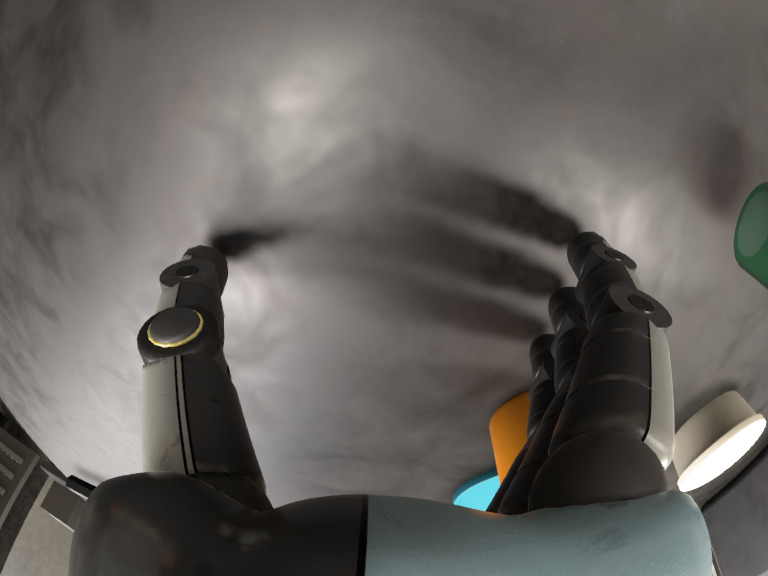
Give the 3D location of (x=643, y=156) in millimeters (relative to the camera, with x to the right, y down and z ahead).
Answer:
(131, -66, 130)

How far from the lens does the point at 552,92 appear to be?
0.121 meters

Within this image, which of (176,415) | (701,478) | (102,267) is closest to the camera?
(176,415)

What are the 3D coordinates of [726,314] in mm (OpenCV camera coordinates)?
(272, 21, 175)

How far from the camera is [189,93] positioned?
0.413ft

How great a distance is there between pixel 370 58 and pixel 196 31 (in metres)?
0.084

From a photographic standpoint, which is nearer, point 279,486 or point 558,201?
point 558,201

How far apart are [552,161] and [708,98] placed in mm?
113

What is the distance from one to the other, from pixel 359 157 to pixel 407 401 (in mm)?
156

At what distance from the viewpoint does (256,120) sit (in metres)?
0.134

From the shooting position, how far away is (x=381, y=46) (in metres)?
0.117

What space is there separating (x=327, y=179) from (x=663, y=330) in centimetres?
14.1

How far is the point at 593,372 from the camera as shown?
61mm

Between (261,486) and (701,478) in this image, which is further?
(701,478)

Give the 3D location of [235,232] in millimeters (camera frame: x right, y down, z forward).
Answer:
(-76, -28, 163)

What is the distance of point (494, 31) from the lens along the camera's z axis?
11.0 cm

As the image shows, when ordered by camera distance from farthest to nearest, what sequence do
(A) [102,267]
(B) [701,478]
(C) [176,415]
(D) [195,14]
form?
(B) [701,478]
(A) [102,267]
(D) [195,14]
(C) [176,415]

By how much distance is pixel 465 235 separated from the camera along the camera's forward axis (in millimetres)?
159

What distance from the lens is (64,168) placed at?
0.141m

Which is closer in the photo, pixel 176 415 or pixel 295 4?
pixel 176 415

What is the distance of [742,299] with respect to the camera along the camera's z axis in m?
0.167

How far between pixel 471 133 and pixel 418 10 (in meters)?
0.059

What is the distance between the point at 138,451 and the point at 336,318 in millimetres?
351
